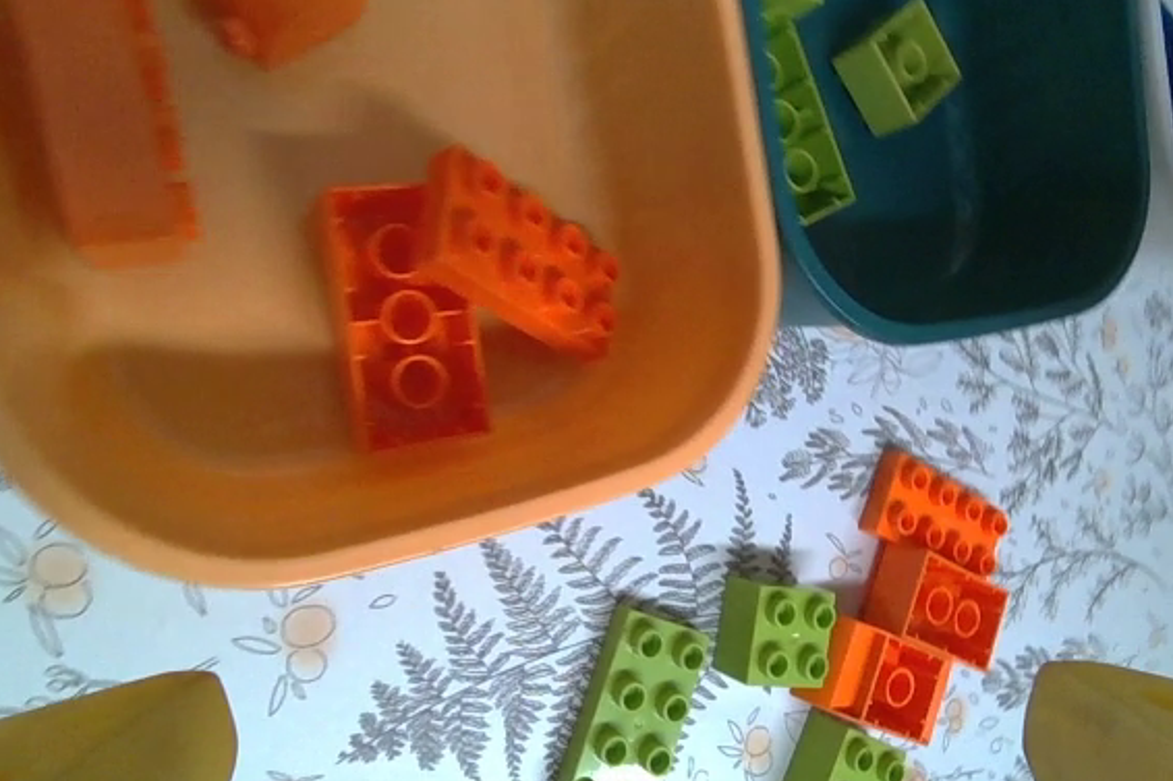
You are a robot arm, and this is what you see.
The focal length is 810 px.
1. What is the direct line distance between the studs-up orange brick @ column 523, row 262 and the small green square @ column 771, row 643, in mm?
143
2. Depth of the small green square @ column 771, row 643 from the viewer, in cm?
25.4
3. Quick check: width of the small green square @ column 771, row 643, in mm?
36
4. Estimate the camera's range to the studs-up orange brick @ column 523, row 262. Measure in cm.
20.0
